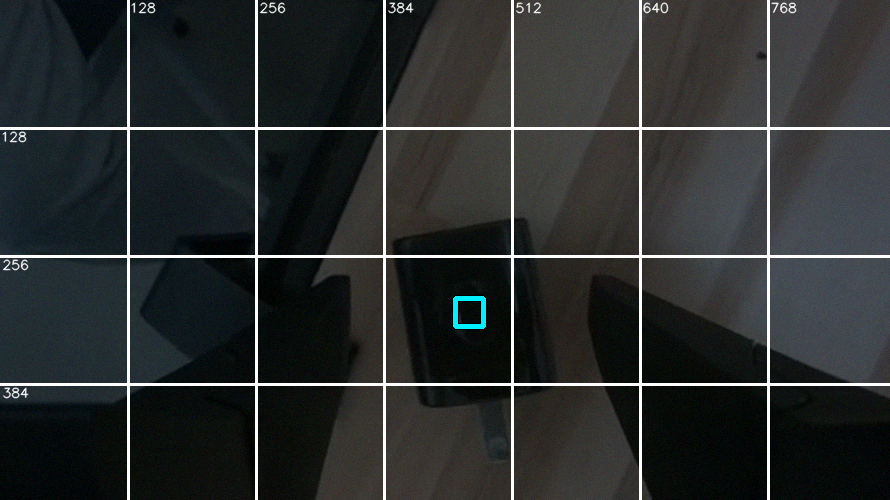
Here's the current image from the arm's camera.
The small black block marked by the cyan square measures 3.0 centimeters across.
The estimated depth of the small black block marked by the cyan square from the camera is 11.7 centimeters.
